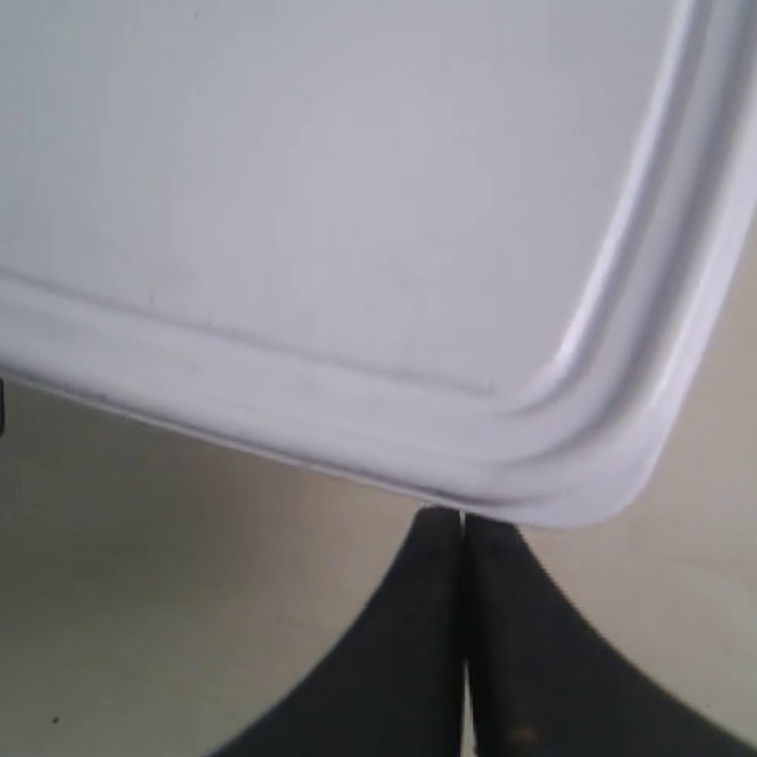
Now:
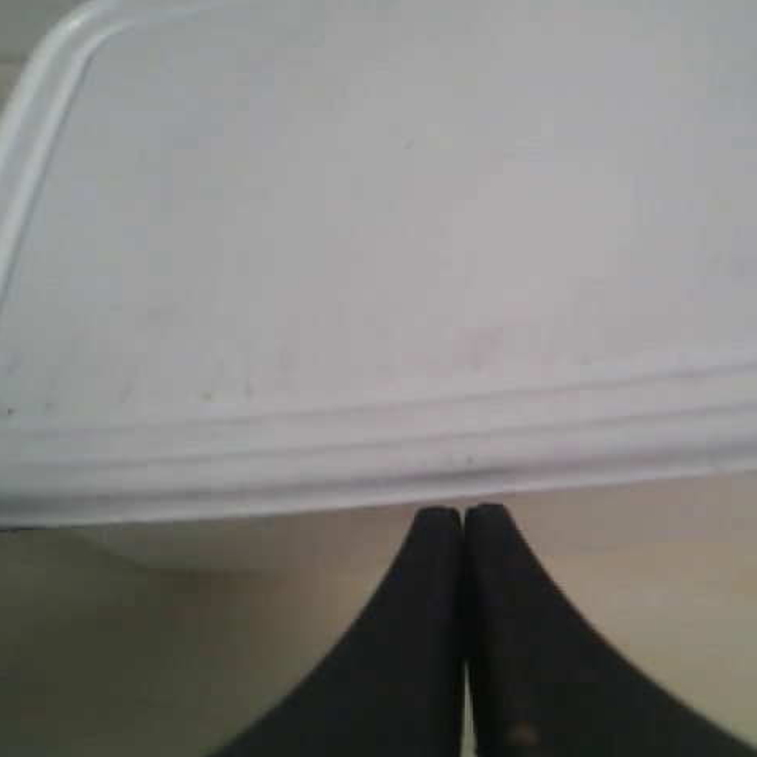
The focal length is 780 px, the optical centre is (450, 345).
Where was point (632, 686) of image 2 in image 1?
on the gripper
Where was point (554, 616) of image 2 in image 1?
on the gripper
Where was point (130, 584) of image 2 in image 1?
out of view
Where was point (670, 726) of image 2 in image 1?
on the gripper
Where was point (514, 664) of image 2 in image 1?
on the gripper
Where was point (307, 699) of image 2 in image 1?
on the gripper
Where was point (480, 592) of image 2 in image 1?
on the gripper
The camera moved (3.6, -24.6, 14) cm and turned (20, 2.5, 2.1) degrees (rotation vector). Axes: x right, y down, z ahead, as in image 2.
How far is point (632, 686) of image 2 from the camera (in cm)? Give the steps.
Same point in image 1: it moves with the camera, so can't triangulate
Depth ≈ 7.1 cm
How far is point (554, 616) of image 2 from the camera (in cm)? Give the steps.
Same point in image 1: it moves with the camera, so can't triangulate
Depth ≈ 8.5 cm
